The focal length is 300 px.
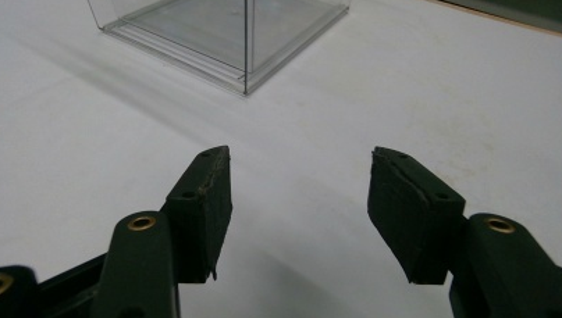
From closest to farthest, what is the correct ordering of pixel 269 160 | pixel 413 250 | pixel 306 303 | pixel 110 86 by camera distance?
pixel 413 250
pixel 306 303
pixel 269 160
pixel 110 86

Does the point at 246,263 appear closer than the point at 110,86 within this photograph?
Yes

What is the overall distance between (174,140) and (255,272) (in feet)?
0.310

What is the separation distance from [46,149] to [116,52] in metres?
0.107

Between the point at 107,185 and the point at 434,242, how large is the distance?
154 mm

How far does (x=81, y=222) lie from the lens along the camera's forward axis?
5.61 inches

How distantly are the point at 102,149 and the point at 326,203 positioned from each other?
5.19 inches

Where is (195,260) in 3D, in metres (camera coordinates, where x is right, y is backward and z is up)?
(-0.021, -0.075, -0.025)

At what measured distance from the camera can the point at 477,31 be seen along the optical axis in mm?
318

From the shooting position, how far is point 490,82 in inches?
10.03

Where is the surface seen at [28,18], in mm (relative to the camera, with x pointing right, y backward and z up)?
(-226, -265, 126)

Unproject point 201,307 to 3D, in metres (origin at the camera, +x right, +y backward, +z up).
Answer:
(-0.033, -0.123, -0.061)

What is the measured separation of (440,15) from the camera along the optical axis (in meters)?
0.336

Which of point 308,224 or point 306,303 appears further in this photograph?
point 308,224

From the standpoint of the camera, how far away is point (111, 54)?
237 mm

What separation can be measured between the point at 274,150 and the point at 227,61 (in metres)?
0.098

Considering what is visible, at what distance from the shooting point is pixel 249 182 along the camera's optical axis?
16.7cm

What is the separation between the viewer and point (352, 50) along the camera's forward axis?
272mm

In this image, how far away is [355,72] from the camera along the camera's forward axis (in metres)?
0.248

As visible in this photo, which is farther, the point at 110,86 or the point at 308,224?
the point at 110,86

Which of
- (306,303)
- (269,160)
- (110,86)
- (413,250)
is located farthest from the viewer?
(110,86)

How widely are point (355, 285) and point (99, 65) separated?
232mm

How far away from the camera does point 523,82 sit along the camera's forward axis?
25.9cm
